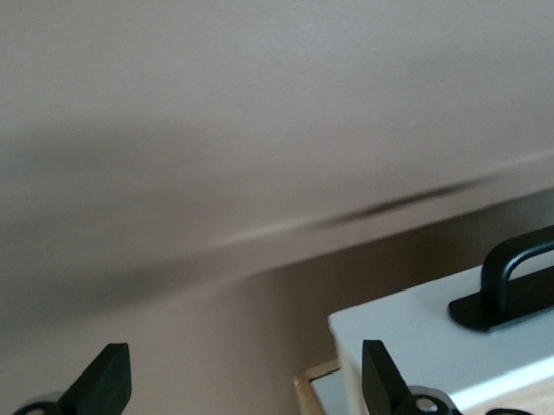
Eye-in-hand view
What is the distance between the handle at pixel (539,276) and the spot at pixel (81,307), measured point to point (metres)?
0.320 m
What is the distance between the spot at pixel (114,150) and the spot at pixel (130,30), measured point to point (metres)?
0.081 m
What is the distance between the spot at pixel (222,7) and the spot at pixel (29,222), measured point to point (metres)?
0.202 m
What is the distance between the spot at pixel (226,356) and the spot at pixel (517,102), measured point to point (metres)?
0.347 m
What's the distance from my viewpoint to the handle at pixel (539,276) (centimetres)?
24.1 cm
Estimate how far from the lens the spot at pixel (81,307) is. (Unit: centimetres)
30.2 cm
